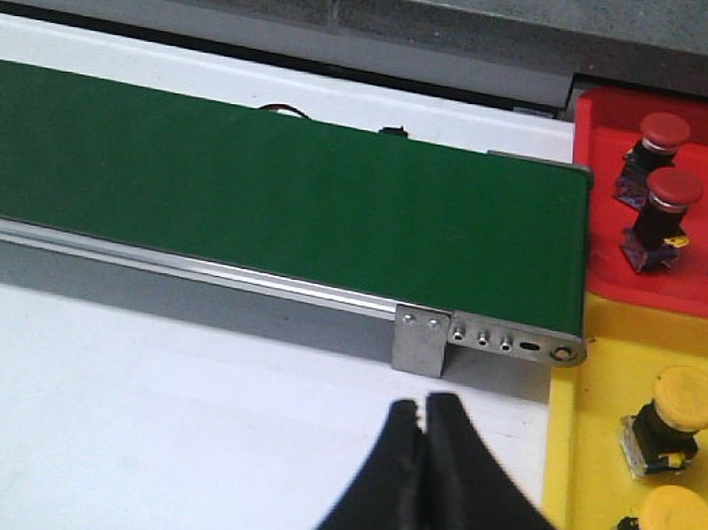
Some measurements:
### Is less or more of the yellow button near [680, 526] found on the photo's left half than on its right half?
less

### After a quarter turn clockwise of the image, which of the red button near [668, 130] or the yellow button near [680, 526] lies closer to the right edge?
the red button

